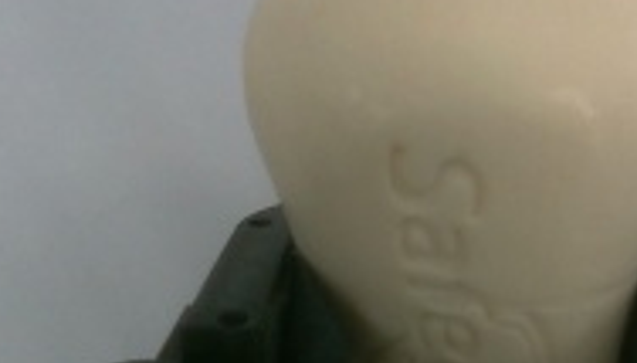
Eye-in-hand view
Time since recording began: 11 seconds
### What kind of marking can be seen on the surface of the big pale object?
It has moulded lettering running sideways down its surface, starting with what looks like a capital S.

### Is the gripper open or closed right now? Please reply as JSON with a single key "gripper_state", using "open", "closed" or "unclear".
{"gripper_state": "unclear"}

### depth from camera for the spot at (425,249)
7.4 centimeters

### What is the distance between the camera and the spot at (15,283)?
15.5 centimeters

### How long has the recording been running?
The recording has been running for 11 seconds.

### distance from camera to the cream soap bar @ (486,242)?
7.2 centimeters

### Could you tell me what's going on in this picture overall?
A smooth, cream-coloured object with raised or pressed lettering fills much of the right side of the view, seen very close up. Dark gripper-like parts show along the bottom, and the background is a plain, pale grey surface. The image is a little blurry.

